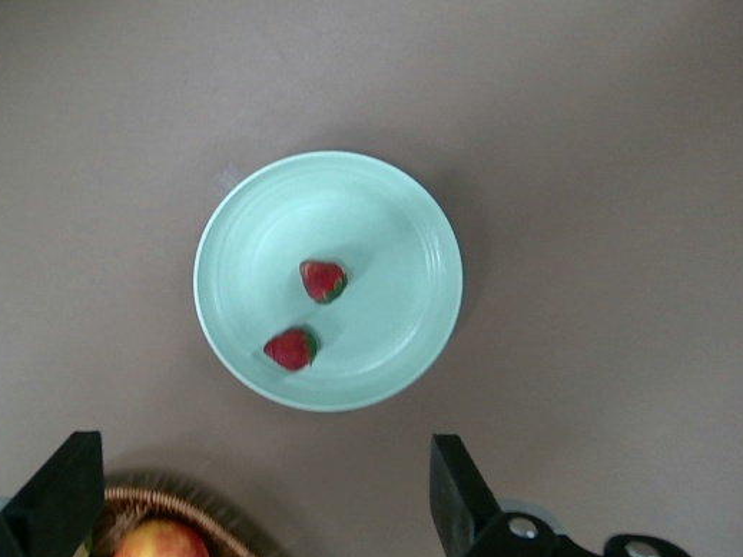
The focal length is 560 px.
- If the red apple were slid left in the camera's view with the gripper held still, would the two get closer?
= no
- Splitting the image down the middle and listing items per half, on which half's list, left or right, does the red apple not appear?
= right
